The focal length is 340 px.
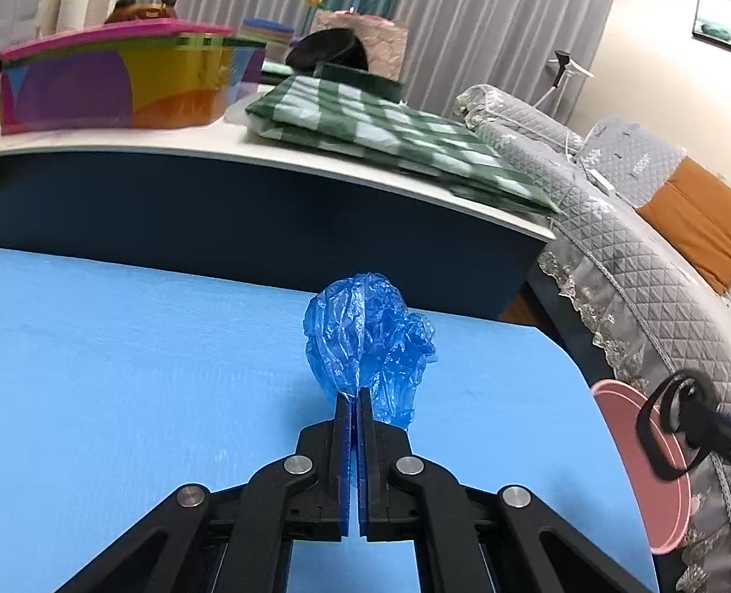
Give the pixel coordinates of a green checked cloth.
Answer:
(382, 131)

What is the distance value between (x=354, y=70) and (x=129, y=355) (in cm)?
46.4

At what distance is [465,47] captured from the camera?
156.2cm

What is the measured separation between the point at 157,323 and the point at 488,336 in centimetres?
26.2

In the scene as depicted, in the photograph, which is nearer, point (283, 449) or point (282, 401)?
point (283, 449)

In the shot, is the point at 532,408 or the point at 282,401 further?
the point at 532,408

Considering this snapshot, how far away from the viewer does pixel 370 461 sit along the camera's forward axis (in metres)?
0.080

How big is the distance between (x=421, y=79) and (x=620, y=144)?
3.802 feet

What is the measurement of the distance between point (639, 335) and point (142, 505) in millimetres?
824

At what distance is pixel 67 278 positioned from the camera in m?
0.189

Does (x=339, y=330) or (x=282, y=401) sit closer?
(x=339, y=330)

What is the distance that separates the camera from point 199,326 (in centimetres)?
20.5

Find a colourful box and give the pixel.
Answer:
(120, 81)

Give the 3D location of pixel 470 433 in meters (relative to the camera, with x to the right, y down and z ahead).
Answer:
(0.069, 0.089, 0.205)

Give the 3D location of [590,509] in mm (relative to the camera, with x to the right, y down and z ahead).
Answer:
(168, 153, 176)

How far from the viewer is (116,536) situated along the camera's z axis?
0.095m

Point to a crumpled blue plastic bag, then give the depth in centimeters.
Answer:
(367,339), 12.9 centimeters

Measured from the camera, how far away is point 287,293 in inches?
9.92

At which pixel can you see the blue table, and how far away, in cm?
(76, 395), 13.7 cm

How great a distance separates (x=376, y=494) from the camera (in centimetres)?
6.9

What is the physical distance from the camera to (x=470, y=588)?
0.040 m
